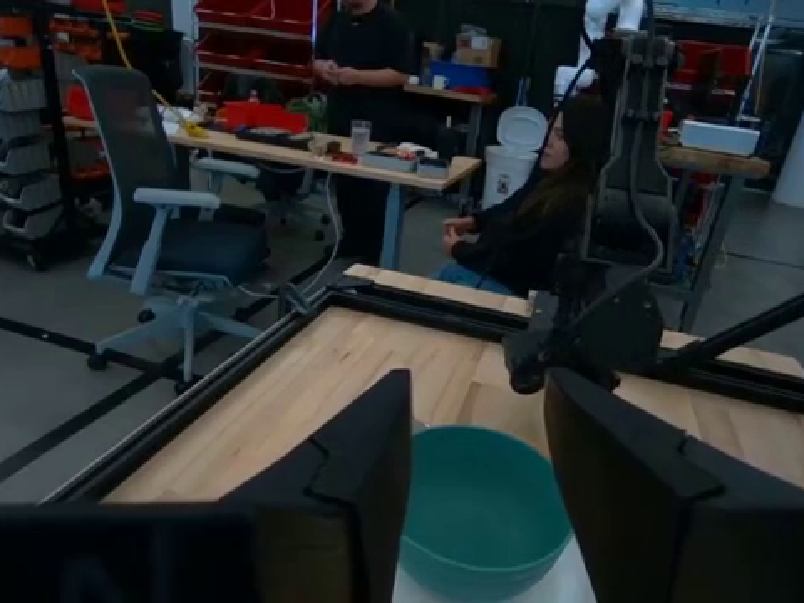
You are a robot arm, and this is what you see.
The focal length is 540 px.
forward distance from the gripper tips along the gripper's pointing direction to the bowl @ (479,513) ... 27 centimetres
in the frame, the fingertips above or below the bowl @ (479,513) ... above
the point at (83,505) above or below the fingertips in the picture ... below
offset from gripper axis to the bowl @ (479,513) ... 3 centimetres to the right and 26 centimetres down
